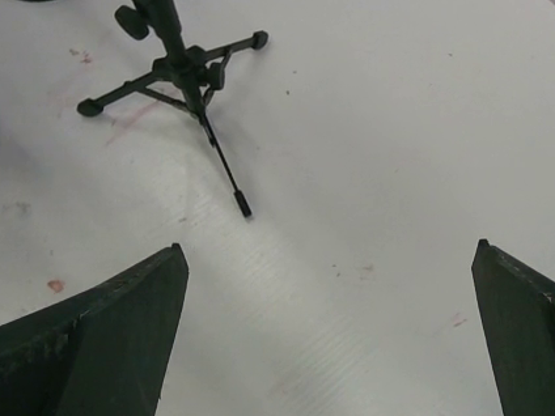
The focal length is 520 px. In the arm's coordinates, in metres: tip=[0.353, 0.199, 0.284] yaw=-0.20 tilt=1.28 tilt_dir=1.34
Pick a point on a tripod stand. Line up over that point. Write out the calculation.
Tripod stand: pixel (177, 71)
Going straight down, the gripper lands at: (308, 353)
Error right in the image ≈ -0.104 m
Error up in the image ≈ 0.190 m
Image right, in the arm's axes = (cos(yaw), sin(yaw)) = (cos(-0.20), sin(-0.20)) = (0.980, -0.199)
Image up, in the arm's axes = (-sin(yaw), cos(yaw)) = (0.199, 0.980)
Move = error right · image right + error up · image up = -0.104 · (0.980, -0.199) + 0.190 · (0.199, 0.980) = (-0.064, 0.207) m
Target = tip + move = (0.353, 0.199) + (-0.064, 0.207) = (0.289, 0.406) m
Length of the move = √((-0.064)² + 0.207²) = 0.217 m
Lined up to begin with (within 0.02 m)? 0.217 ≥ 0.02, so no
